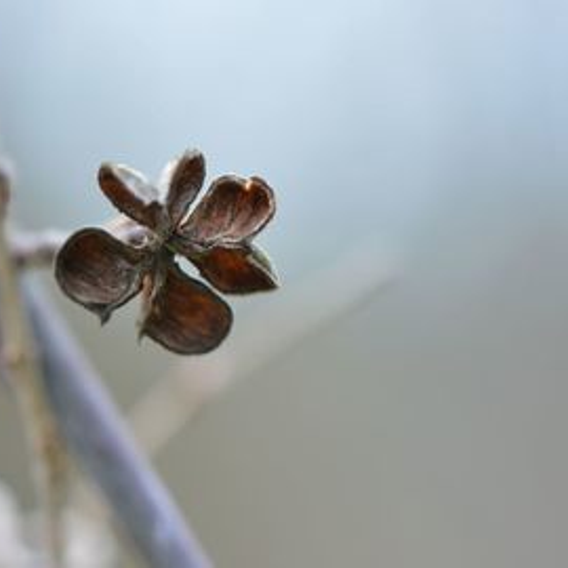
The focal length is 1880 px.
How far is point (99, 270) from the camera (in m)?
0.10
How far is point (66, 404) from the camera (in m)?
0.15
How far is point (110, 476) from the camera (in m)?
0.14
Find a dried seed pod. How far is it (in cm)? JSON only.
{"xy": [165, 238], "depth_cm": 10.0}
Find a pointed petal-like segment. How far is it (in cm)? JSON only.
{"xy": [230, 211], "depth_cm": 9.9}
